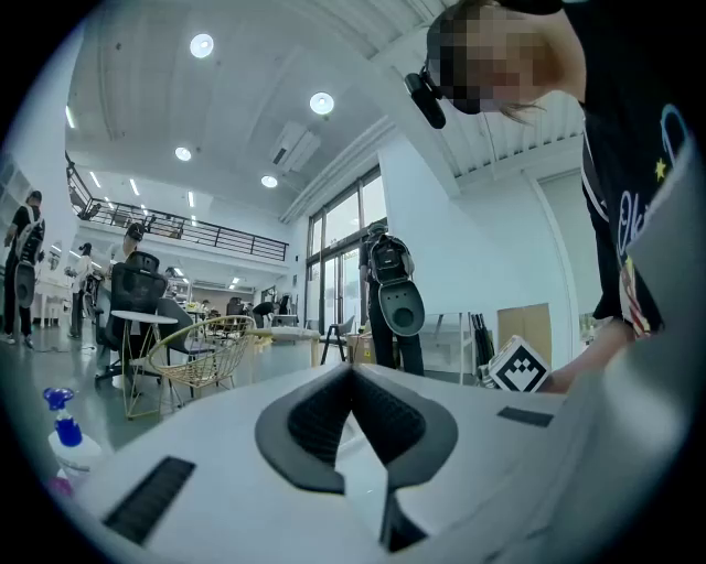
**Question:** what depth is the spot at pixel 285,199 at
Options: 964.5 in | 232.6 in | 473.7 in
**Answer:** 232.6 in

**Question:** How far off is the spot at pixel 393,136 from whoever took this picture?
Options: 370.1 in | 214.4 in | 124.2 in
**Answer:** 124.2 in

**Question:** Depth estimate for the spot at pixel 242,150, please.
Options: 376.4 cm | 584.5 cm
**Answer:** 376.4 cm

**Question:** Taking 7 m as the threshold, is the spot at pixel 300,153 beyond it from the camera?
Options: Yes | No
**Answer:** No

